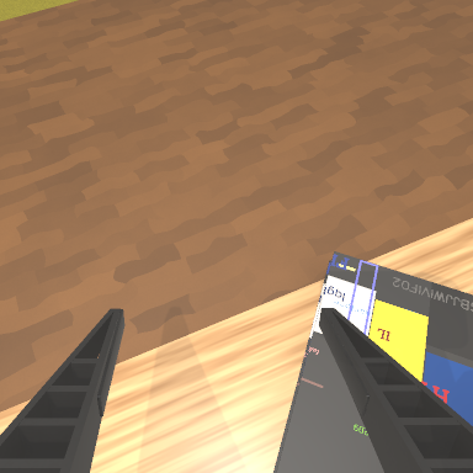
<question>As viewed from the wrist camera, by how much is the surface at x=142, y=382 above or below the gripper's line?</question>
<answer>down 4.2 cm</answer>
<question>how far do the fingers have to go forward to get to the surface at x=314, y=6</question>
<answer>27.0 cm</answer>
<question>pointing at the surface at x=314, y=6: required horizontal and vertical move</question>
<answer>right 9.4 cm, then up 12.2 cm</answer>
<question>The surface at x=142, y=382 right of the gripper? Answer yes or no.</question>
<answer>no</answer>
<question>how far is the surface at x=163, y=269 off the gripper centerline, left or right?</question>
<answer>left 2.5 cm</answer>
